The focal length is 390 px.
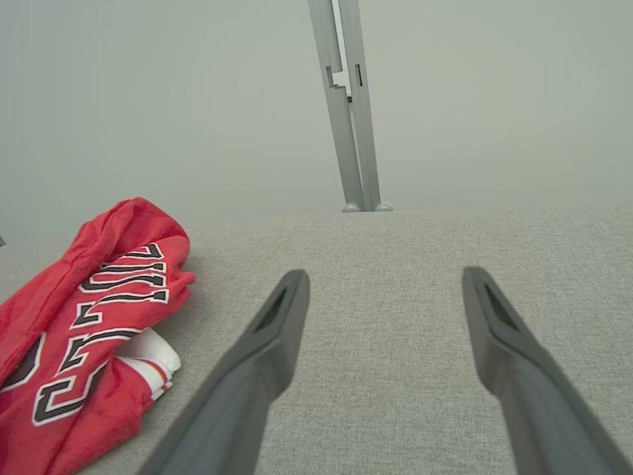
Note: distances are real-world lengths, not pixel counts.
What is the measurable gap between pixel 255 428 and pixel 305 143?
0.729m

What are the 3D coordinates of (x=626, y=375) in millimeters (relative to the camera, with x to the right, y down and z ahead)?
(190, 85, 208)

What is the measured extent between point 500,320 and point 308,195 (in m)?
0.753

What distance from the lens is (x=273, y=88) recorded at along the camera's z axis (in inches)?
28.85

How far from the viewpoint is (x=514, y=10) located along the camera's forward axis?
55.1 cm

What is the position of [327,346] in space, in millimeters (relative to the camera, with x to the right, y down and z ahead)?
(9, 80, 281)

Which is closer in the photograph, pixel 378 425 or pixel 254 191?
pixel 378 425

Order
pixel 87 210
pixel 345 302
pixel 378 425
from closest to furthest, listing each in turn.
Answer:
pixel 378 425 < pixel 345 302 < pixel 87 210

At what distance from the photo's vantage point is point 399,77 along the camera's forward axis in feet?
2.134

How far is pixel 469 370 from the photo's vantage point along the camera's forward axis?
0.237 meters

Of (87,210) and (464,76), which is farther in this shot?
(87,210)

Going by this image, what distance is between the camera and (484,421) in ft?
0.677

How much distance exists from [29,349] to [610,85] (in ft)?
2.565

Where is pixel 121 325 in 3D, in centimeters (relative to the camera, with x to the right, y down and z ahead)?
(-13.0, 6.0, 27.7)

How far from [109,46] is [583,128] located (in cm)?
87.3

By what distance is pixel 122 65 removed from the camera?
79.3 centimetres

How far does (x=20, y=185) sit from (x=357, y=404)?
110.4 centimetres

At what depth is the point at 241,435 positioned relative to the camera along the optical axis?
68 mm

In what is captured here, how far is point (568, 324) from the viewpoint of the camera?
25.1 centimetres

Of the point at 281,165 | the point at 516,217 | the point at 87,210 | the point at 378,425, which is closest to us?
the point at 378,425

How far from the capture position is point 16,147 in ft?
3.175

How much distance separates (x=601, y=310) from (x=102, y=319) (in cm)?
35.6
